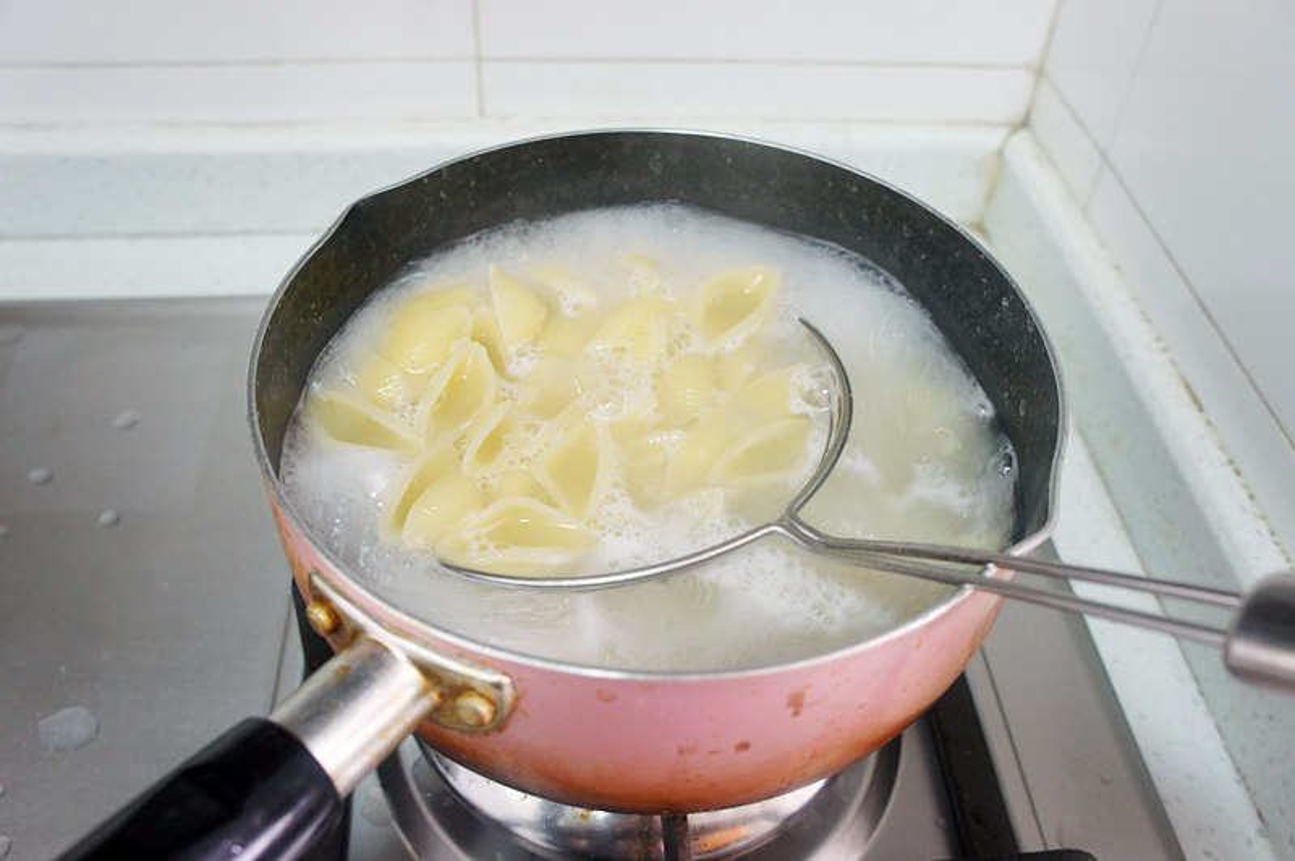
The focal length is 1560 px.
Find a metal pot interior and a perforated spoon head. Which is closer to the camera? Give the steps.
Metal pot interior: pixel (696, 183), depth ≈ 40.3 cm
Perforated spoon head: pixel (737, 541), depth ≈ 30.9 cm
Depths: 30.9 < 40.3
Answer: perforated spoon head
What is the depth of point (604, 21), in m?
0.46
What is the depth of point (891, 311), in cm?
39.5
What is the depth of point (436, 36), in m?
0.46
